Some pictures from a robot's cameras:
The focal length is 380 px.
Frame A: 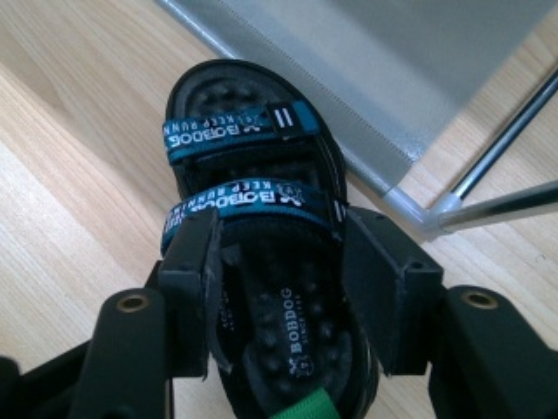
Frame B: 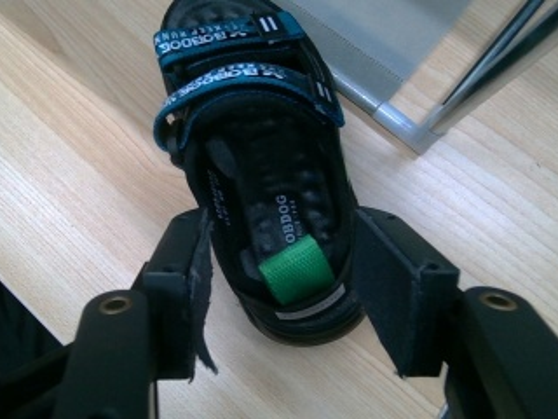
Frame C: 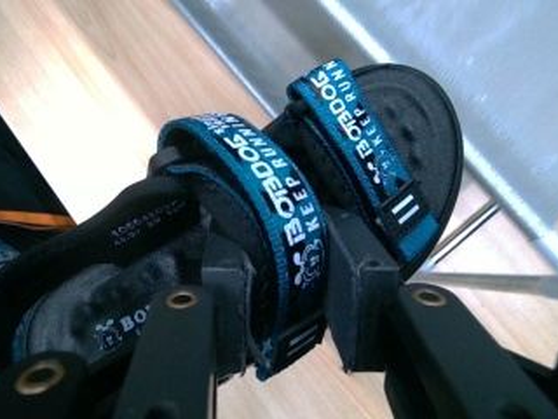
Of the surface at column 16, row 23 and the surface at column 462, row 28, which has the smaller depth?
The surface at column 462, row 28
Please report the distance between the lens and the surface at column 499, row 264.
35.8 cm
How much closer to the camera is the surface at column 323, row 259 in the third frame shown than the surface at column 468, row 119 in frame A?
14.4 cm
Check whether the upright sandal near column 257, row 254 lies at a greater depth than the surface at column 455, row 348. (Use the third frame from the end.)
Yes
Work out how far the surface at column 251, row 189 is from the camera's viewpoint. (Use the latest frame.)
8.0 cm
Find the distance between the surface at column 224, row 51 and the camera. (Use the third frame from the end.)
22.6 cm
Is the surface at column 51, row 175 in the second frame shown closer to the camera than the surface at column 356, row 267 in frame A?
No
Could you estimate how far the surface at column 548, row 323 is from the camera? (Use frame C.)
35.1 cm
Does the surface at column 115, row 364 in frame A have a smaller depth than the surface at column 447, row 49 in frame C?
Yes
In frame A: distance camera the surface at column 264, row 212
12.4 cm
